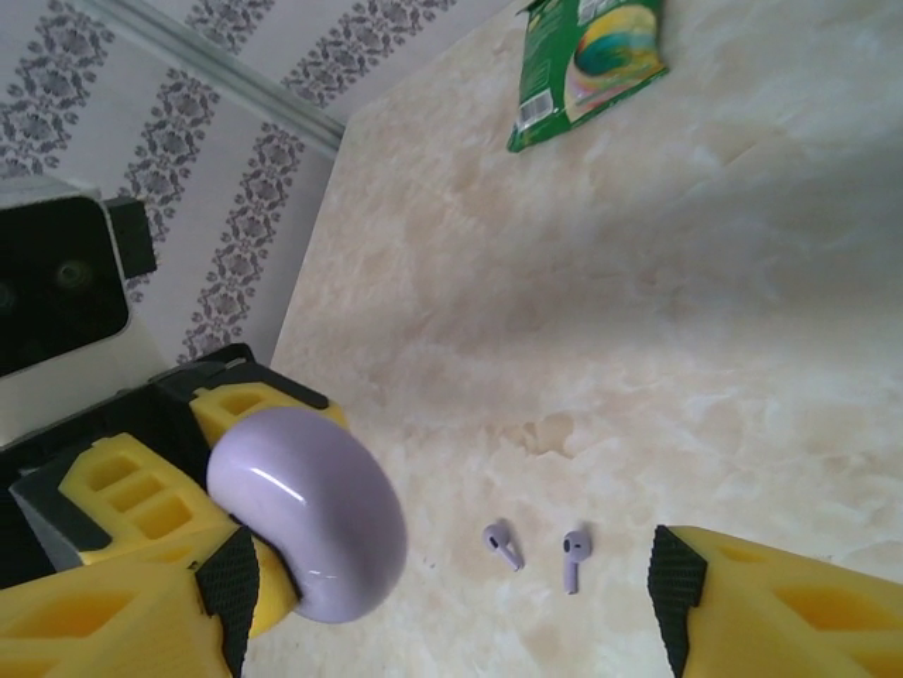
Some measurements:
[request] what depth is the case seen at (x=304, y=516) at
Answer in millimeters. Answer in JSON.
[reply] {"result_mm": 104}
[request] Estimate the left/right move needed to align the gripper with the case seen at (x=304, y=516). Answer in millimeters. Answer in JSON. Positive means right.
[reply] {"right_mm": -28}
